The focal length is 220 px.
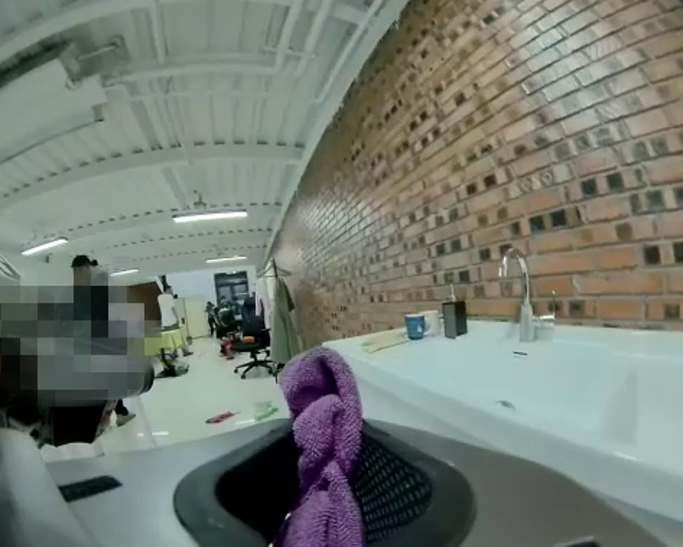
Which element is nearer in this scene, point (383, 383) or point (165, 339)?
point (383, 383)

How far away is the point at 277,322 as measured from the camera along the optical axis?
2374 mm

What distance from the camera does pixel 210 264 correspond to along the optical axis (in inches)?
166.78

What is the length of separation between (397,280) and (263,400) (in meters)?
1.79

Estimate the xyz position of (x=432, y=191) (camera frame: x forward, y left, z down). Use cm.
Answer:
(90.0, -38.8, -35.8)

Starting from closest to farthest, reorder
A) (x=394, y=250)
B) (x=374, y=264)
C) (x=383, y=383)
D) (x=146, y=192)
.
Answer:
(x=383, y=383) < (x=394, y=250) < (x=374, y=264) < (x=146, y=192)

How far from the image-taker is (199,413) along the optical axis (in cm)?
154.7

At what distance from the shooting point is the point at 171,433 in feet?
3.82

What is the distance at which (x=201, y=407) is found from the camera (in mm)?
1675

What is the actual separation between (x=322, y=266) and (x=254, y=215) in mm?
2679

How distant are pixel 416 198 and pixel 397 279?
41.3 cm

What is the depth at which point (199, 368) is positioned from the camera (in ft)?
9.91

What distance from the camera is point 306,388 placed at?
91mm

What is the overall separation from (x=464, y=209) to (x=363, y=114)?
1.00 meters

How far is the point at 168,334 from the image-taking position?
2.77 m

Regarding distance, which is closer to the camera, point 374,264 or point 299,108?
point 374,264

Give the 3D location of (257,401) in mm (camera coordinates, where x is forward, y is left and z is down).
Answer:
(1843, 839, 1275)
